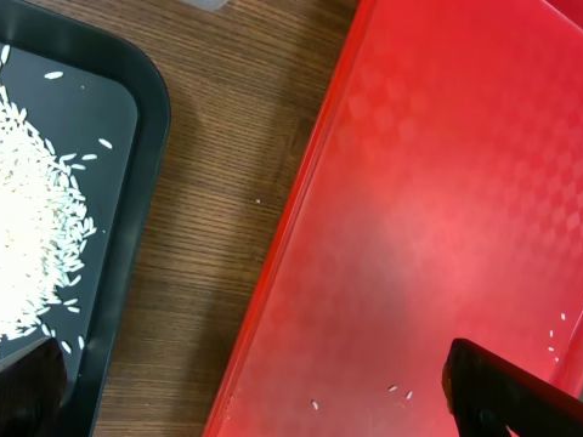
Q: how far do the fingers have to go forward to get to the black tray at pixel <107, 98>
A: 108 mm
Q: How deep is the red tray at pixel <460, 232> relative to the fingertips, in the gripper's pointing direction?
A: 154 mm
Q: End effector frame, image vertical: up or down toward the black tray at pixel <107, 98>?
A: up
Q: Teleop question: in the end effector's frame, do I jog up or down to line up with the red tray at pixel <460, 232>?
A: down
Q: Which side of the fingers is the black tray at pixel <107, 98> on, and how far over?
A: left 66 mm
